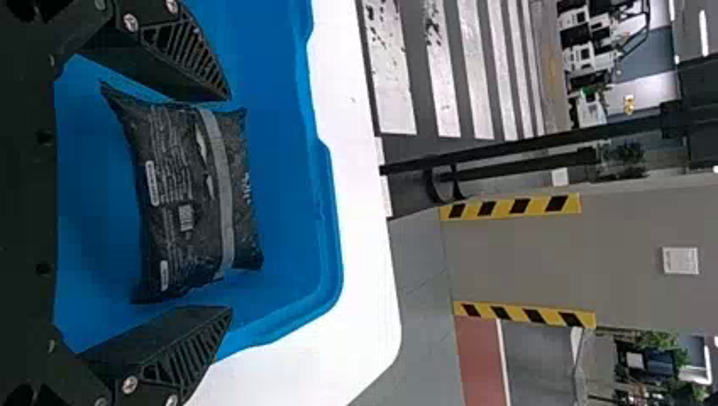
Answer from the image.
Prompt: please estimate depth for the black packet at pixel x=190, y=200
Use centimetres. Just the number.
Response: 20.3

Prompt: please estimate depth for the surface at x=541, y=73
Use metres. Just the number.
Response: 5.865

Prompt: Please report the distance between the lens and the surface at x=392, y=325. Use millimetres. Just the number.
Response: 455

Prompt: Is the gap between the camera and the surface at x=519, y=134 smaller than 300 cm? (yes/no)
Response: No

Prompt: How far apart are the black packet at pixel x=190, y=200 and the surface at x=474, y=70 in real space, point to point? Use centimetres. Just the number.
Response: 340.2

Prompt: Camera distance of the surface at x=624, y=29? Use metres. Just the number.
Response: 6.321

